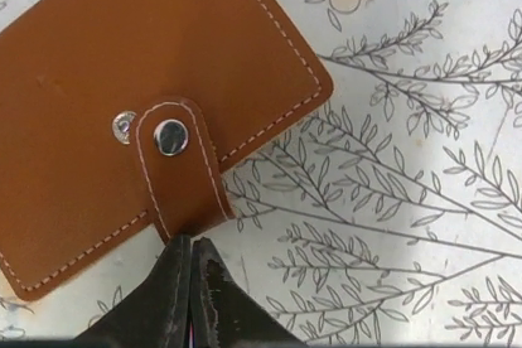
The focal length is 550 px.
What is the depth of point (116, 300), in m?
0.168
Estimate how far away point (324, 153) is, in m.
0.157
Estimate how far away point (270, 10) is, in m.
0.144
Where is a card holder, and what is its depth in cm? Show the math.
Position in the image: (162, 42)
Edge pixels: (39, 3), (206, 228)
Apparent size = sqrt((206 - 39)^2 + (228 - 3)^2) = 280 px
Physical size ≈ 8.0 cm
Distance from the camera = focal length * physical size / apparent size = 550 * 8.0 / 280 = 15.7 cm
